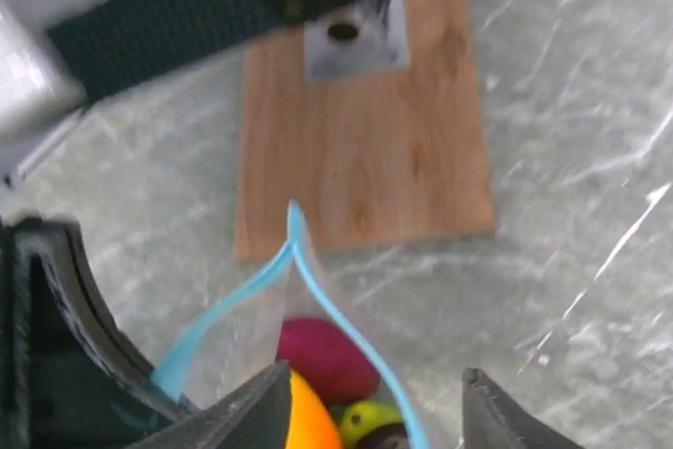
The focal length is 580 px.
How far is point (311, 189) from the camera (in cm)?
50.5
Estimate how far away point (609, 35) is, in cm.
51.7
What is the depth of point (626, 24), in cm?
51.8
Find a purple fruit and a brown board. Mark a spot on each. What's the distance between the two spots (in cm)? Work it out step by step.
Purple fruit: pixel (316, 350), depth ≈ 33.6 cm
Brown board: pixel (359, 145), depth ≈ 51.1 cm
Offset across the image ≈ 16.7 cm
Depth offset = 51.1 - 33.6 = 17.5 cm
Distance = √(offset across the image² + depth offset²) = √(16.7² + 17.5²) = 24.2 cm
